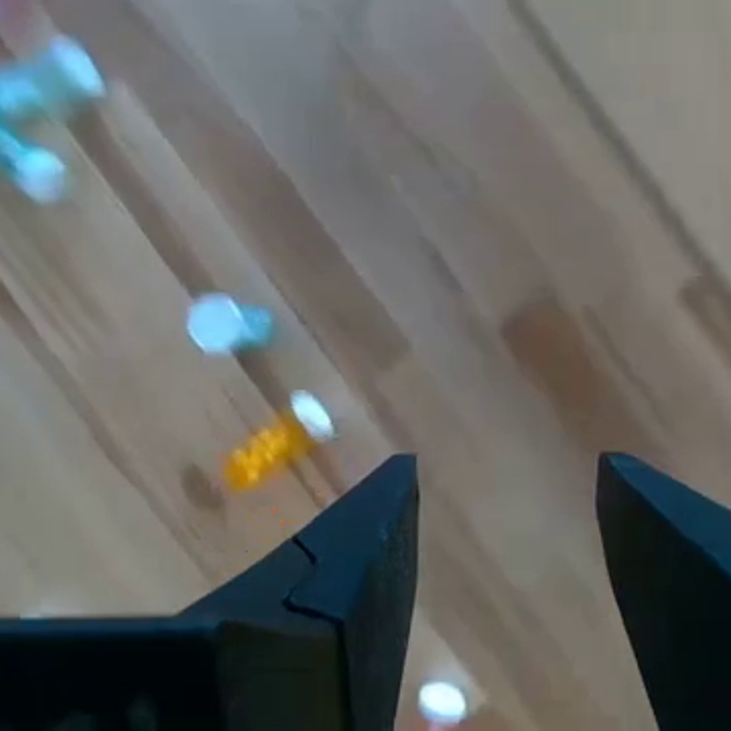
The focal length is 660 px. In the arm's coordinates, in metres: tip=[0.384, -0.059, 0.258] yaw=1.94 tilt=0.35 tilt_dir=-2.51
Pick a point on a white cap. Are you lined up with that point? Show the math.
White cap: at (309, 413)
Spot straight below the gripper: (518, 390)
Offset right in the image: about -0.120 m
Offset up in the image: about -0.014 m
Image right, in the arm's axes = (cos(yaw), sin(yaw)) = (cos(1.94), sin(1.94)) = (-0.361, 0.933)
Image up, in the arm's axes = (-sin(yaw), cos(yaw)) = (-0.933, -0.361)
Move = offset right * image right + offset up * image up = -0.120 * (-0.361, 0.933) + (-0.014) * (-0.933, -0.361) = (0.056, -0.107) m
Target = tip + move = (0.384, -0.059) + (0.056, -0.107) = (0.440, -0.166) m
Length of the move = sqrt(0.056^2 + (-0.107)^2) = 0.121 m
Lined up (within 0.02 m)? 0.121 >= 0.02, so no
